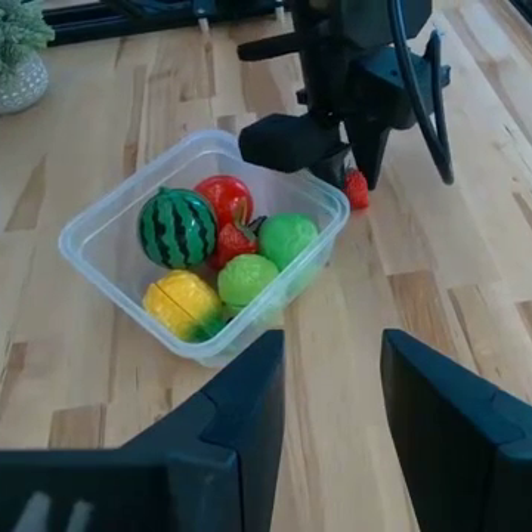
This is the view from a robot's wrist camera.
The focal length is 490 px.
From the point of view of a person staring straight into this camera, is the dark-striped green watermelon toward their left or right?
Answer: Right
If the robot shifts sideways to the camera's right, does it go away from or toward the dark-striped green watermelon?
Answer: Away from
